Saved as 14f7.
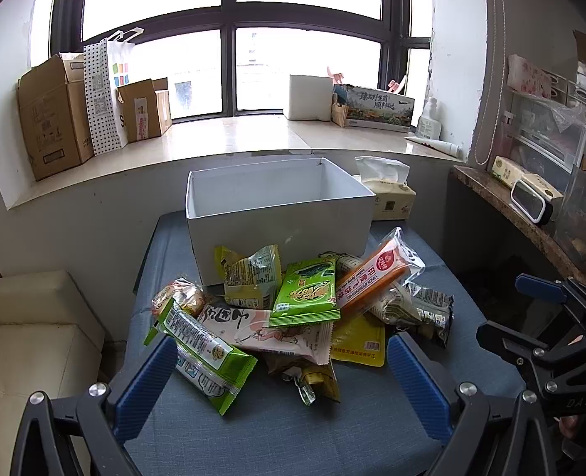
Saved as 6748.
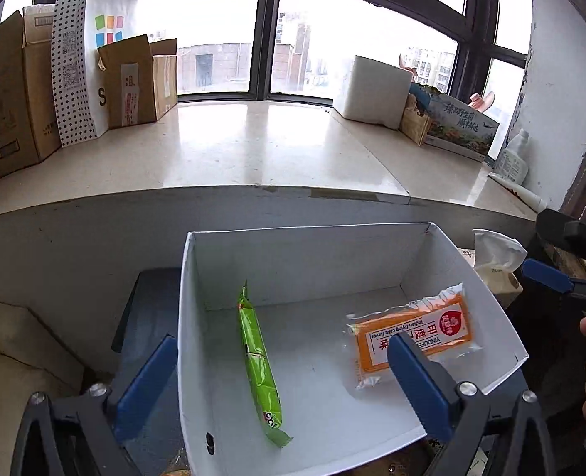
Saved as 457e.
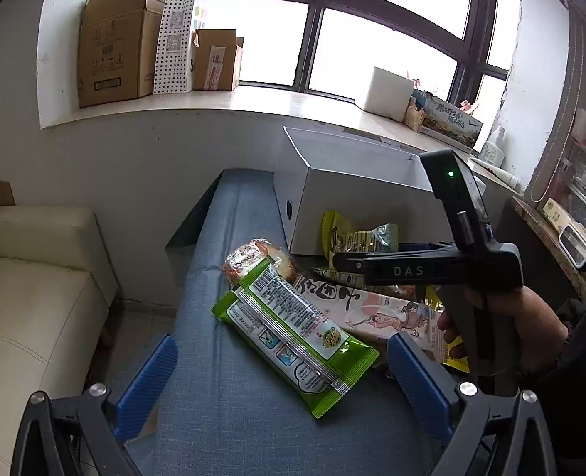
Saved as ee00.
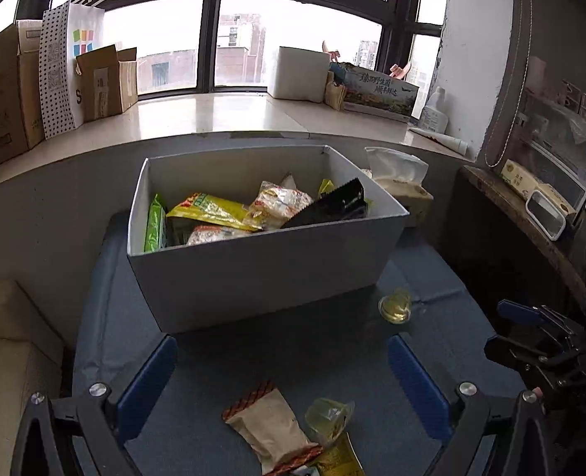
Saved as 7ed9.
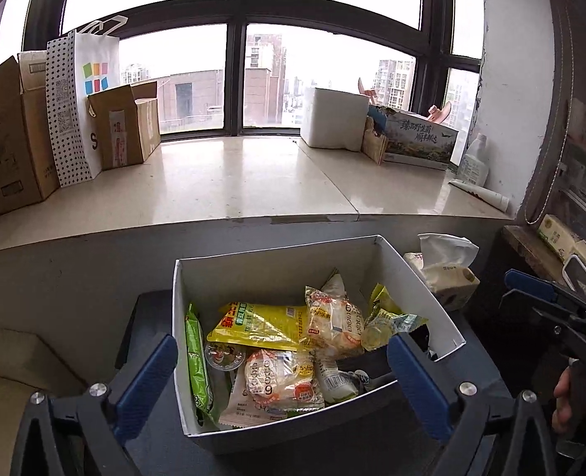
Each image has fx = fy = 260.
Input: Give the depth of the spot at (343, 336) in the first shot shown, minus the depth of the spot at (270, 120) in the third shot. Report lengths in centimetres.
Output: -15.8 centimeters.
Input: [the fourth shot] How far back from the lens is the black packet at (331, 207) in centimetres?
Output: 25.4 centimeters.
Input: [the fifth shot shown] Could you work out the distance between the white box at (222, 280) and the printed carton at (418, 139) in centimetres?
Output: 69.0 centimeters.
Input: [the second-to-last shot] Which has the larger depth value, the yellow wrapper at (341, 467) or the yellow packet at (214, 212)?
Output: The yellow packet.
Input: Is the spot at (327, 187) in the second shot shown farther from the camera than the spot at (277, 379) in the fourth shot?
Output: Yes.
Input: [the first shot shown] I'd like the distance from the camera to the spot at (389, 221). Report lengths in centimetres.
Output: 57.8 centimeters.
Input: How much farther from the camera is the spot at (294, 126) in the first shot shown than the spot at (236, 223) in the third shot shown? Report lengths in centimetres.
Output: 40.7 centimeters.
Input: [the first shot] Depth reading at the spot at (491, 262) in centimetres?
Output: 110.9 centimeters.
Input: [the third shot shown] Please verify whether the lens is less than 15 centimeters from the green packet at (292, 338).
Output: No.
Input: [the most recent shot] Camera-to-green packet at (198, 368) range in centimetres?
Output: 22.0 centimeters.
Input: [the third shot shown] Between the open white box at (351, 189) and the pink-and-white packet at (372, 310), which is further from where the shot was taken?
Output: The open white box.
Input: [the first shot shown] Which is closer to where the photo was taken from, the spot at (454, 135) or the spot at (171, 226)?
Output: The spot at (171, 226).
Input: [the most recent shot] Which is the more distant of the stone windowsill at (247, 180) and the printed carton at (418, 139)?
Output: The printed carton.
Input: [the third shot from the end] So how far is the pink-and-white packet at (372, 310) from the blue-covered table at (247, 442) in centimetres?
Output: 17.5 centimeters.
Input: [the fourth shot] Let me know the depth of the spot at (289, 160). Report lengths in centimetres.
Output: 39.9 centimeters.
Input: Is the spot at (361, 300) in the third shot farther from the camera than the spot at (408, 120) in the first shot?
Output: No.
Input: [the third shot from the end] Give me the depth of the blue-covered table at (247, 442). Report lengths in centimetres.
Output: 15.7 centimeters.
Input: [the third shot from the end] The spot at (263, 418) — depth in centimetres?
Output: 17.7 centimeters.
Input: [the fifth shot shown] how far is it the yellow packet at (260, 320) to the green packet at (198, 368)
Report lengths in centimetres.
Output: 9.9 centimeters.
